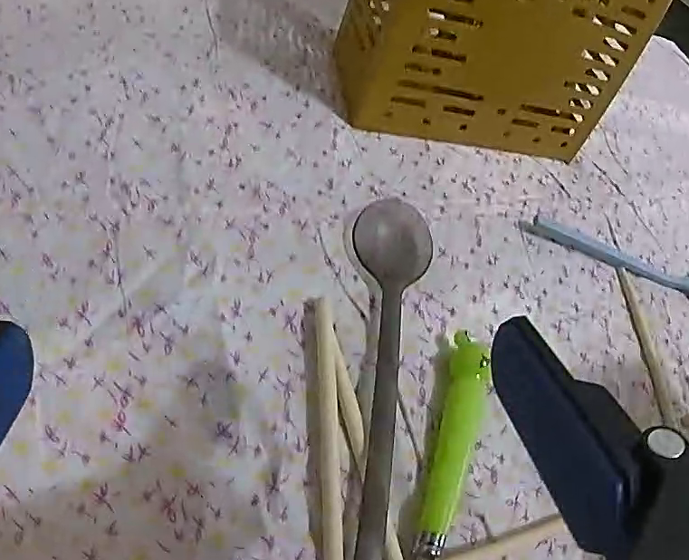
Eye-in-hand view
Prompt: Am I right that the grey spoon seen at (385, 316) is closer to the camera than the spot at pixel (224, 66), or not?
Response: Yes.

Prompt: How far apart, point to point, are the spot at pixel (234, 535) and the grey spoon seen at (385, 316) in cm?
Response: 10.0 cm.

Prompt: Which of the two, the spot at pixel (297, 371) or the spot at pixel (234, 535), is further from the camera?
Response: The spot at pixel (297, 371).

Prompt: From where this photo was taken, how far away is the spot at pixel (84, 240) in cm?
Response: 19.2 cm.

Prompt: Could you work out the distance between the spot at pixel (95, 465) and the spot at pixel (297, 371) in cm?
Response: 7.6 cm.

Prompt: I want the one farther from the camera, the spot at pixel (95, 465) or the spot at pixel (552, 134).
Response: The spot at pixel (552, 134).

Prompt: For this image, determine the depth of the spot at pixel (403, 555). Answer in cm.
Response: 16.9 cm.

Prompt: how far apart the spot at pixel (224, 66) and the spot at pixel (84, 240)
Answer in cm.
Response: 13.0 cm.

